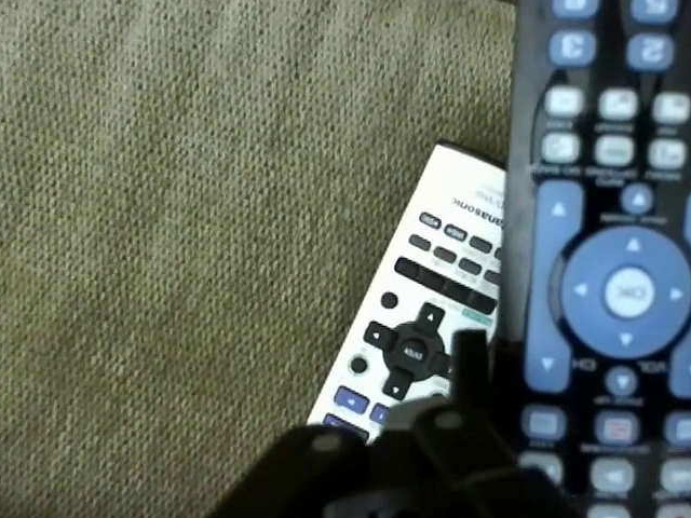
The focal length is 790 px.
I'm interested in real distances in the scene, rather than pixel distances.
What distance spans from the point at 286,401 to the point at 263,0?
16.0 centimetres

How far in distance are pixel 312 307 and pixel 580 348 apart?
18.0 cm

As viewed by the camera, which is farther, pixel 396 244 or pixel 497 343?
pixel 396 244

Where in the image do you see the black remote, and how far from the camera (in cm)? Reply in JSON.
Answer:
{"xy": [637, 202], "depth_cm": 14.3}

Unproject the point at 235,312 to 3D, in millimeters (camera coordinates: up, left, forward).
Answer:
(-21, 42, 322)

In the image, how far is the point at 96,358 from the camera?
33.4 centimetres

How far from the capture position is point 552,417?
0.494 feet

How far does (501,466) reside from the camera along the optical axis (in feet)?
0.34

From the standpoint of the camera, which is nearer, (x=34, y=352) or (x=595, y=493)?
(x=595, y=493)

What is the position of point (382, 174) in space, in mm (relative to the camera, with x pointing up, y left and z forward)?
(33, -15, 312)

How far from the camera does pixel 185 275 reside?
326 mm

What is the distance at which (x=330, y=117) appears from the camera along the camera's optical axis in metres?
0.32

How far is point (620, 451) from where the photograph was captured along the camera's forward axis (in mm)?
149

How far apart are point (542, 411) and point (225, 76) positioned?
0.22m

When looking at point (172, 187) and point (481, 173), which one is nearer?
point (481, 173)

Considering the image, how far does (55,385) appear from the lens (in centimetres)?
33.6

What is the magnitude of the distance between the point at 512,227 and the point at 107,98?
229mm

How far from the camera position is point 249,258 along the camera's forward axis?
322mm
